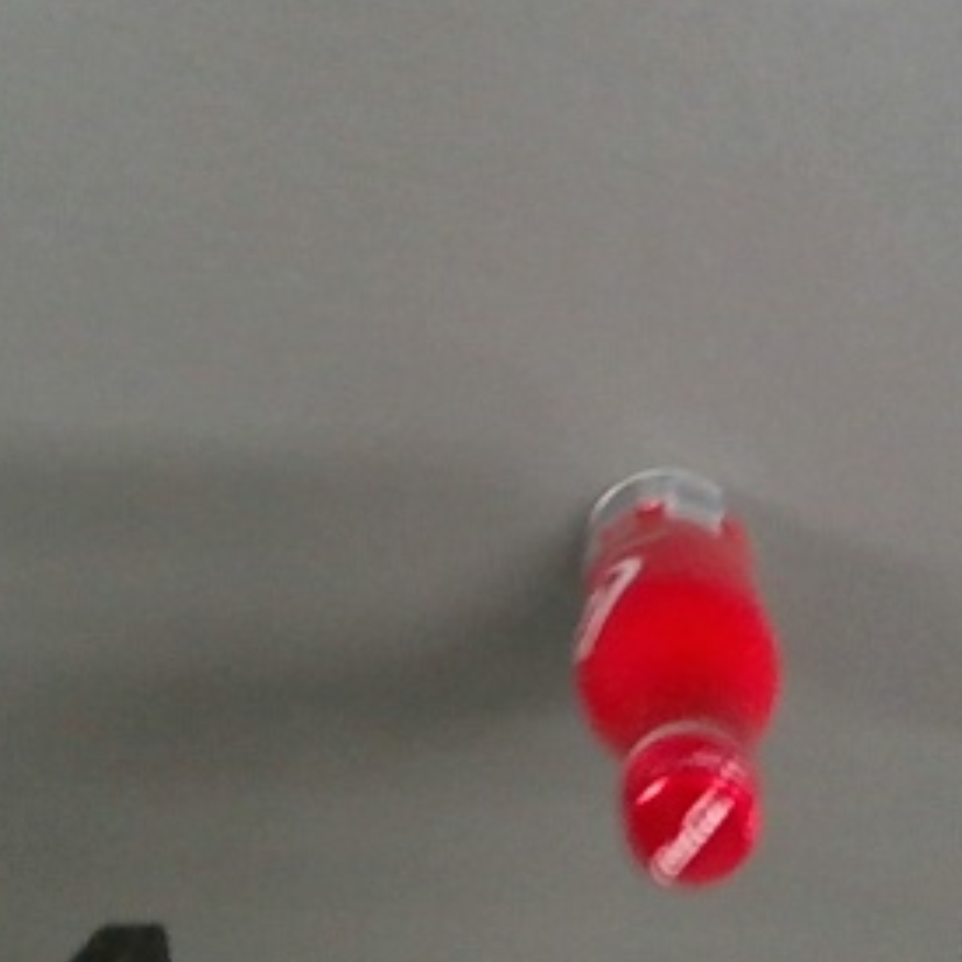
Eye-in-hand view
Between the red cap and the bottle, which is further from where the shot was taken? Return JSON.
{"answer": "bottle"}
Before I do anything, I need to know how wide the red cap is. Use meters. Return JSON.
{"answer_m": 0.025}
